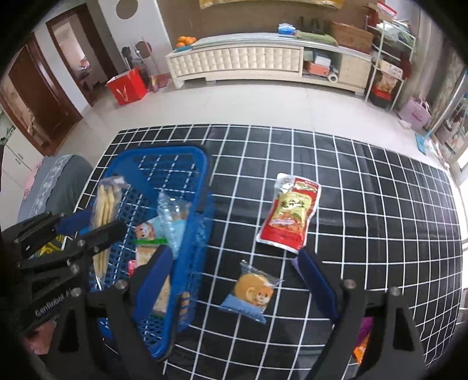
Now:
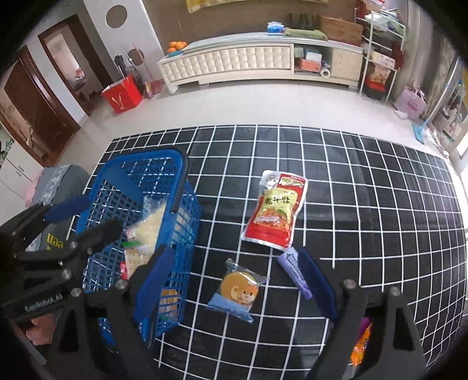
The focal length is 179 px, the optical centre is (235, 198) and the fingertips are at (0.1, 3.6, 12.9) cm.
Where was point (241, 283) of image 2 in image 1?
[256, 285]
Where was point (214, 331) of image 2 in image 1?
[225, 332]
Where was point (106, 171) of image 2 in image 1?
[118, 164]
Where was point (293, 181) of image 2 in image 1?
[307, 186]
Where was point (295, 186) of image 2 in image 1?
[309, 190]
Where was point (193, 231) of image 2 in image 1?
[206, 231]
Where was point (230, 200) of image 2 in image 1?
[245, 201]
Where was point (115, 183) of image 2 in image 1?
[126, 177]
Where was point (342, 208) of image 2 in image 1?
[352, 215]
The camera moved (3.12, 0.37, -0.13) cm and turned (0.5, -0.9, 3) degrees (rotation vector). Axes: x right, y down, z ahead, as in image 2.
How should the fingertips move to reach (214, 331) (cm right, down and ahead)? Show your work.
Match in image 1: (225, 332)
Lens distortion: too large to triangulate
Depth ≈ 21.7 cm
Right of the camera ≈ -3.2 cm
Down from the camera ≈ 20.2 cm
From the fingertips = (right, down, depth) − fingertips = (-3.2, 20.2, 21.7) − (0.1, 3.6, 12.9) = (-3.3, 16.6, 8.8) cm
If I closed now, would that point be between the fingertips? no
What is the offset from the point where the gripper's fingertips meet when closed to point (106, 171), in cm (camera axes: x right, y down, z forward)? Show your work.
Match in image 1: (118, 164)
Lens distortion: too large to triangulate
Depth ≈ 24.3 cm
Right of the camera ≈ -21.8 cm
Down from the camera ≈ -4.6 cm
From the fingertips = (right, down, depth) − fingertips = (-21.8, -4.6, 24.3) − (0.1, 3.6, 12.9) = (-21.9, -8.2, 11.4) cm
If I closed now, would that point be between the fingertips? no
